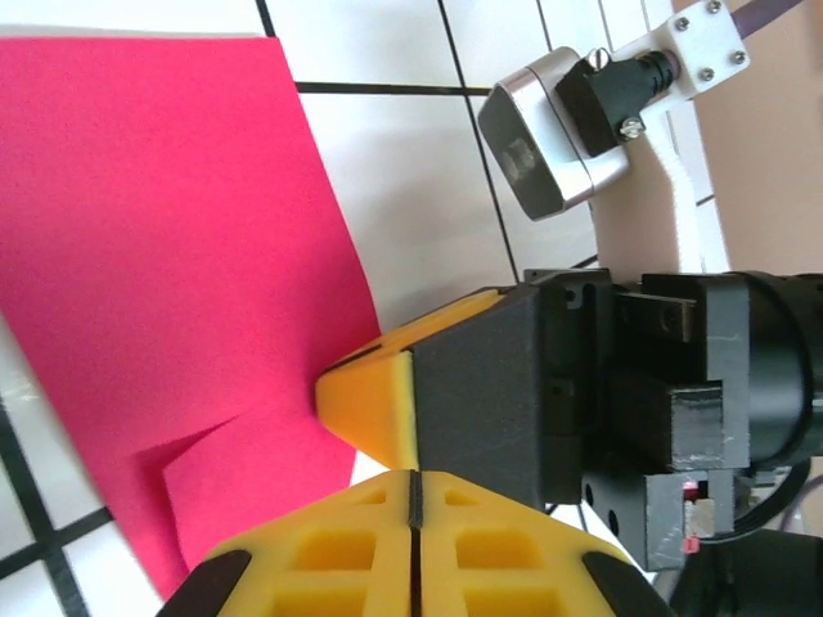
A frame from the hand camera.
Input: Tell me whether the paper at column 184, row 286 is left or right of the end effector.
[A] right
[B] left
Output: B
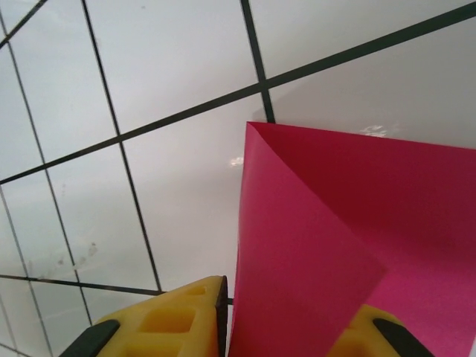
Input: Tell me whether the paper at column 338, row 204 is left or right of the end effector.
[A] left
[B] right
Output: B
